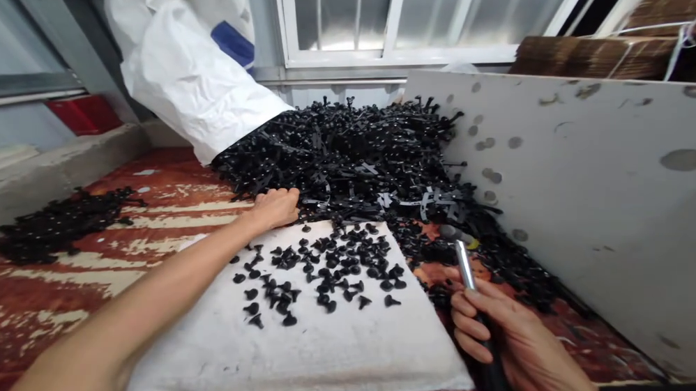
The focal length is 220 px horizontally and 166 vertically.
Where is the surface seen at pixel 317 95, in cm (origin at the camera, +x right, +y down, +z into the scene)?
(-12.0, -51.2, 78.7)

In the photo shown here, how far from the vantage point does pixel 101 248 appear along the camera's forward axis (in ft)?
1.106

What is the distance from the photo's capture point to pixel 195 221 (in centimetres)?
40.9

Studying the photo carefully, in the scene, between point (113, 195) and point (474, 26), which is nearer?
point (113, 195)

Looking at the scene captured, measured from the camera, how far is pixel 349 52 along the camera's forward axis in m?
0.704

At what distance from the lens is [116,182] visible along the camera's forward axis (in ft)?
1.662

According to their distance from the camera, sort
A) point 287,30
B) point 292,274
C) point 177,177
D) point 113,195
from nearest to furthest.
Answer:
point 292,274 → point 113,195 → point 177,177 → point 287,30

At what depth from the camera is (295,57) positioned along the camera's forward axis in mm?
664

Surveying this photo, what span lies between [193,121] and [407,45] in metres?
0.768

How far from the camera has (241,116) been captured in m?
0.413

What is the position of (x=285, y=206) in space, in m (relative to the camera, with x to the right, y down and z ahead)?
(-0.102, 0.022, 0.343)

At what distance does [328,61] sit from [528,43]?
1.797ft

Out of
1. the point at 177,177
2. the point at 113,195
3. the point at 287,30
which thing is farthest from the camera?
the point at 287,30

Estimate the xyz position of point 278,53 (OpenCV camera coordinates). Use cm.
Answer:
(-22.7, -62.4, 63.9)

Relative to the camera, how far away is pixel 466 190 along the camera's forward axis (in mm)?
470

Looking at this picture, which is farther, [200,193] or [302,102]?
[302,102]

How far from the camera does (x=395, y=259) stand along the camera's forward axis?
343 mm

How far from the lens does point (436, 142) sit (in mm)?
548

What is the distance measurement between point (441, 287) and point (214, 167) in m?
0.615

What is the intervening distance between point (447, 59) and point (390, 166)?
0.630m

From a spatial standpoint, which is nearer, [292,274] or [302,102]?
[292,274]

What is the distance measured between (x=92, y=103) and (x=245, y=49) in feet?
1.826

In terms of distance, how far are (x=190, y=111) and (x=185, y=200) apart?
0.862ft
